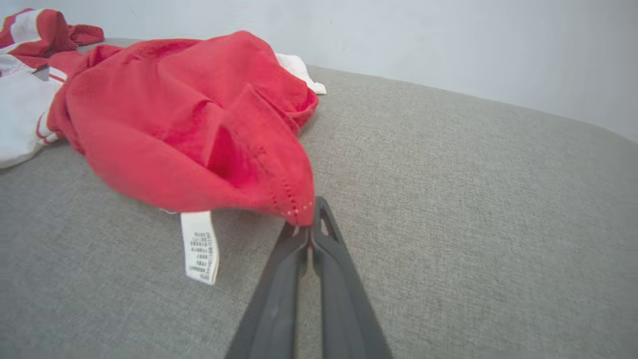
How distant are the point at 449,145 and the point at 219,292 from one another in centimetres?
22.7

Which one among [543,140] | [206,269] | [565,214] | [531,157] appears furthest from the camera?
[543,140]

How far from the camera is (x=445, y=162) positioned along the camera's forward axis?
0.21 m

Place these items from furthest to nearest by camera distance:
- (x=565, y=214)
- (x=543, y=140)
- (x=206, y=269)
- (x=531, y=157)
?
(x=543, y=140), (x=531, y=157), (x=565, y=214), (x=206, y=269)

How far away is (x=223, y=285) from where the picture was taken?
13.8 cm

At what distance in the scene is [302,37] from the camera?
52.9 centimetres

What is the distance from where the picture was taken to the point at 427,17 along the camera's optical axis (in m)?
0.44

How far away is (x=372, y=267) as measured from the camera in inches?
5.81

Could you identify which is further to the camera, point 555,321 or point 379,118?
point 379,118

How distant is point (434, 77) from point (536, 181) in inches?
14.64

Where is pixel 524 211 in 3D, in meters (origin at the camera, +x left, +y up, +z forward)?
(-0.154, -0.010, 0.180)

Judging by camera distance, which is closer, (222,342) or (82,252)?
(222,342)

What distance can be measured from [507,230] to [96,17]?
1072mm

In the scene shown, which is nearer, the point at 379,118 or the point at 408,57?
the point at 379,118

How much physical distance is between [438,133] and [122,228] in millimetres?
278

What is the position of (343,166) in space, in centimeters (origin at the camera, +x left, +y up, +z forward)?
(-1.9, 2.6, 20.1)

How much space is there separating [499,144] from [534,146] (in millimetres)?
44

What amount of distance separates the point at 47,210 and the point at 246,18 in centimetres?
55.9

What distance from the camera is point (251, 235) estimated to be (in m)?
0.16

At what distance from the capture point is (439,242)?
0.16 m

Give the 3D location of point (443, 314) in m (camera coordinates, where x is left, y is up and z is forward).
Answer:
(-0.067, -0.064, 0.132)

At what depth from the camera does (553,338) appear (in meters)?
0.12

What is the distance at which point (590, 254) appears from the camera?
159 mm
